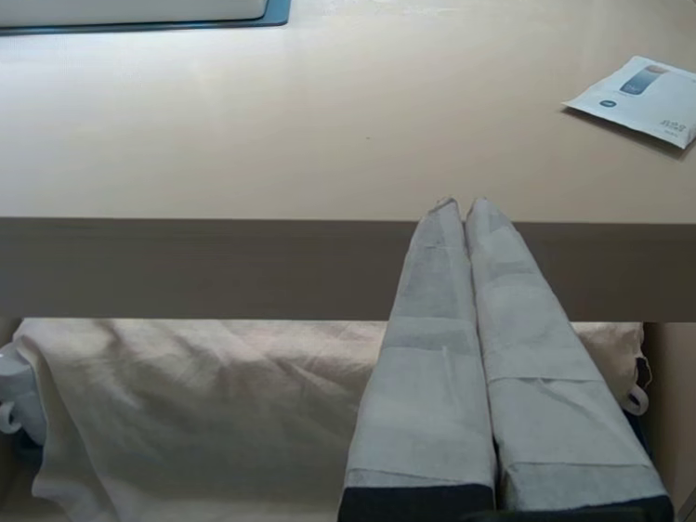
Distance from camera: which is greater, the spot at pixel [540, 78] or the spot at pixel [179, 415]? That's the spot at pixel [179, 415].
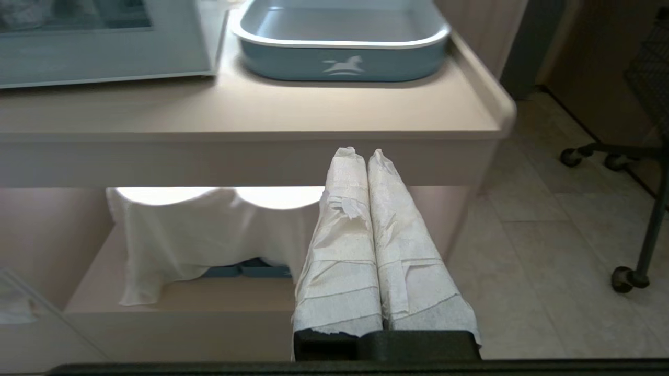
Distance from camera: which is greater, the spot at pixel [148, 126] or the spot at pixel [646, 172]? That's the spot at pixel [646, 172].
